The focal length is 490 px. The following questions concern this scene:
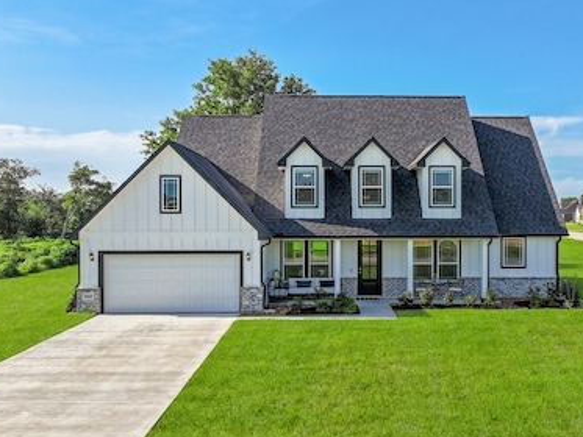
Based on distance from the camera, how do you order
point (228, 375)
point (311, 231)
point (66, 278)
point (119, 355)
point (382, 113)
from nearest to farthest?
1. point (228, 375)
2. point (119, 355)
3. point (311, 231)
4. point (382, 113)
5. point (66, 278)

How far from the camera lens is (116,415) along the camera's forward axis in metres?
8.72

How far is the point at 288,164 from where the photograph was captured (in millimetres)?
18677

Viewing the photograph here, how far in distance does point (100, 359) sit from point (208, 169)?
333 inches

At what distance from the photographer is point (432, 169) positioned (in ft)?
59.8

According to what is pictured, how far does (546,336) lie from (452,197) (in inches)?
277

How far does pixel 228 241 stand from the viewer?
670 inches

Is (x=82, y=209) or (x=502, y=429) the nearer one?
(x=502, y=429)

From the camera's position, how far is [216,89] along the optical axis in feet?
128

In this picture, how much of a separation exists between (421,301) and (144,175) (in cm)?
1047

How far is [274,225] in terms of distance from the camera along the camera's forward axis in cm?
1860

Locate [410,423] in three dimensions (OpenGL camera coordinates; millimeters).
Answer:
(1900, -3265, -7679)

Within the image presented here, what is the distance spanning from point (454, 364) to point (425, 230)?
810 centimetres

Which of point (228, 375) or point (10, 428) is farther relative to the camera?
point (228, 375)

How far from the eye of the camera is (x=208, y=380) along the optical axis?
10117mm

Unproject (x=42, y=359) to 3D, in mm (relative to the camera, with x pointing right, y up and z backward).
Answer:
(-5659, -3270, -12261)

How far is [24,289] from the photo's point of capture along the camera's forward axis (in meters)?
23.9

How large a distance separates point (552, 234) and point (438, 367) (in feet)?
35.4

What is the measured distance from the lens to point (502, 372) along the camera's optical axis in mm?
9813

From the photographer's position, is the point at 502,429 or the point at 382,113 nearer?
the point at 502,429

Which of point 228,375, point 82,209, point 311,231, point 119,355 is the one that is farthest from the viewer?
point 82,209

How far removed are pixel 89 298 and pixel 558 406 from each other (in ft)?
48.7

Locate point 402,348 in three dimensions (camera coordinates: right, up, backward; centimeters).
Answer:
(272, -318, -1180)
